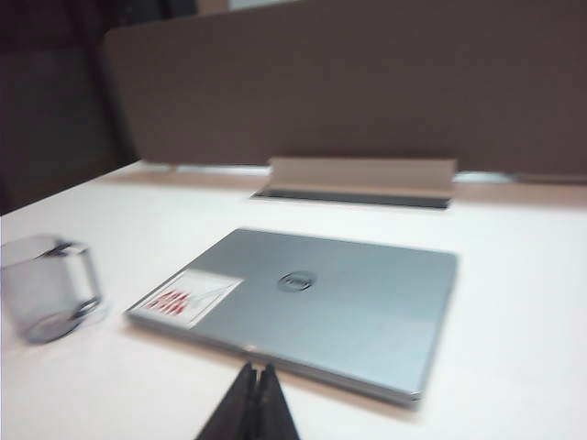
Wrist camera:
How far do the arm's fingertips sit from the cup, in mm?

433

